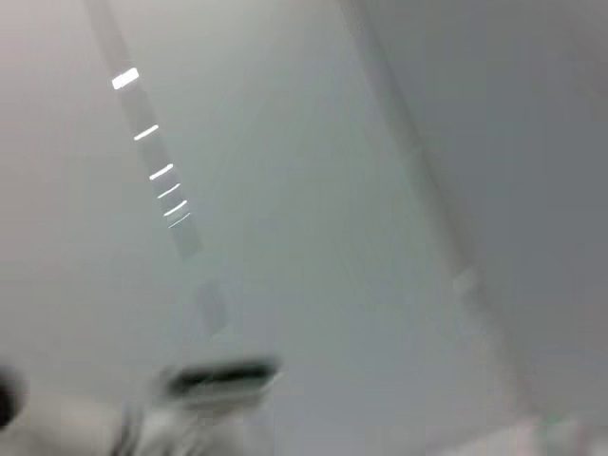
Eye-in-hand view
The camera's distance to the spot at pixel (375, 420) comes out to 899 mm.
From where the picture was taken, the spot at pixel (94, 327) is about 842 mm away.
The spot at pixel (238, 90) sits 913 mm from the camera.
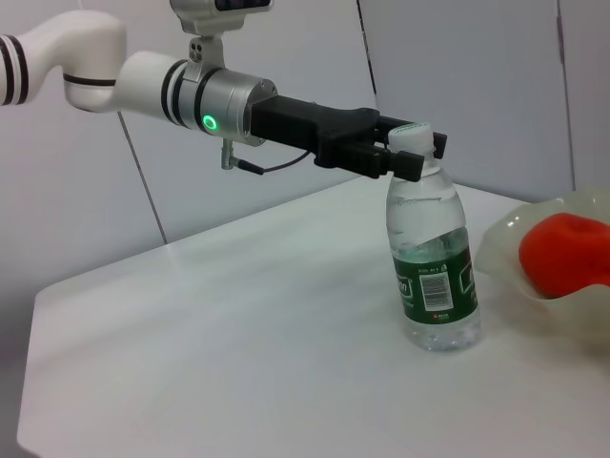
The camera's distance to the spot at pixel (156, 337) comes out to 615 mm.
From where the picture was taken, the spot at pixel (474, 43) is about 718 mm away.
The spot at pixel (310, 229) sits 820 mm from the camera.
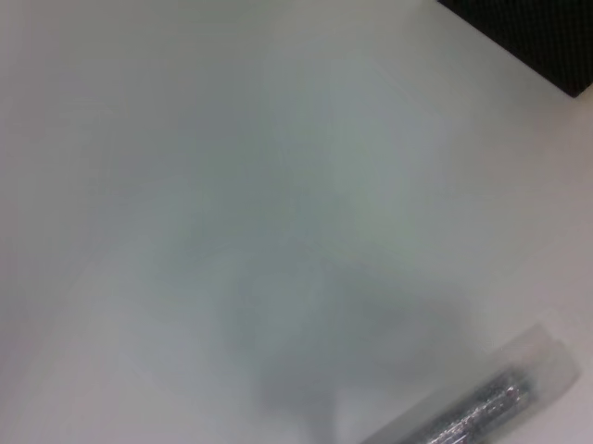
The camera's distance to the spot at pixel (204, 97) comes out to 240 mm.
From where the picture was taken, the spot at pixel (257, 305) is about 227 mm away.
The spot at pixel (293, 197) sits 231 mm from the camera.
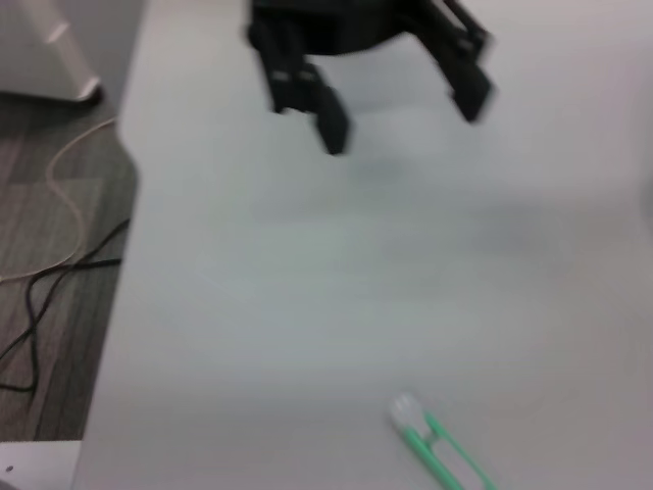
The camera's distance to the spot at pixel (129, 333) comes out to 341 mm.
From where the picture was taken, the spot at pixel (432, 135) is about 406 mm away.
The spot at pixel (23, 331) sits 1240 mm from the camera.
